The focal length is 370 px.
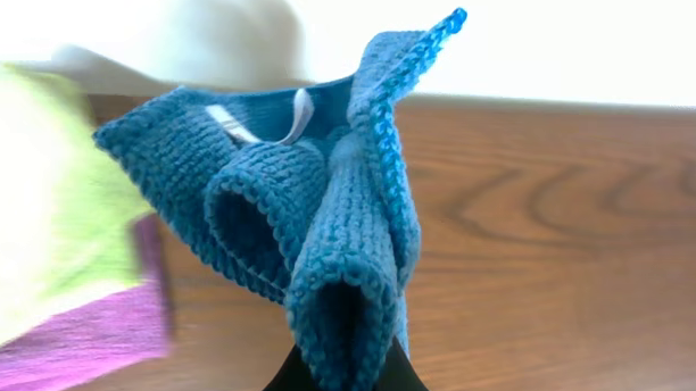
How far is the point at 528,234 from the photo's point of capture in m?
0.35

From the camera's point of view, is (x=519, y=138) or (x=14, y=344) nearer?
(x=14, y=344)

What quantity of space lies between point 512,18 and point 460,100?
92 millimetres

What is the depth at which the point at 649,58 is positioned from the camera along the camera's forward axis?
0.38 metres

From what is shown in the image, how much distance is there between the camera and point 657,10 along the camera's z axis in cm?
31.4

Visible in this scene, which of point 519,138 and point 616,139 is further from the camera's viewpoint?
point 616,139

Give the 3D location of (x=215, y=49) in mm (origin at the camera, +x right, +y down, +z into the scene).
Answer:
(-104, -115, 288)

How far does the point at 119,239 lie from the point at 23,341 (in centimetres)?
7.5

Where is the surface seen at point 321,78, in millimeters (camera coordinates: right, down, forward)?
(-25, -107, 338)

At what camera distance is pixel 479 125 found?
14.65 inches

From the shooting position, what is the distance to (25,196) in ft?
0.56

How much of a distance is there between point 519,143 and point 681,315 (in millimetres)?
249

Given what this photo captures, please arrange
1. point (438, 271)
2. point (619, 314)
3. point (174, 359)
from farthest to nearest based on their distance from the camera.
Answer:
point (619, 314) > point (438, 271) > point (174, 359)

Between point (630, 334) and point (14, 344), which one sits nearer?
point (14, 344)

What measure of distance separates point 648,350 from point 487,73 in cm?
31.5

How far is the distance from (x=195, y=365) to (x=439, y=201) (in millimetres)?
231

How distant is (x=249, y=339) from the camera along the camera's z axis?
0.847ft

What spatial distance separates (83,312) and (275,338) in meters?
0.12

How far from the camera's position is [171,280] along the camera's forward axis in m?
0.25

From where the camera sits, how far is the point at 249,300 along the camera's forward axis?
264 millimetres

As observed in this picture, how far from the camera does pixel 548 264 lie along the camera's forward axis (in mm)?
352

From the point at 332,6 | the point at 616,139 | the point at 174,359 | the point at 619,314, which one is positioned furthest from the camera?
the point at 616,139

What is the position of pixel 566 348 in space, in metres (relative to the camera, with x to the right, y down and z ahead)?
(0.198, 0.139, 0.334)
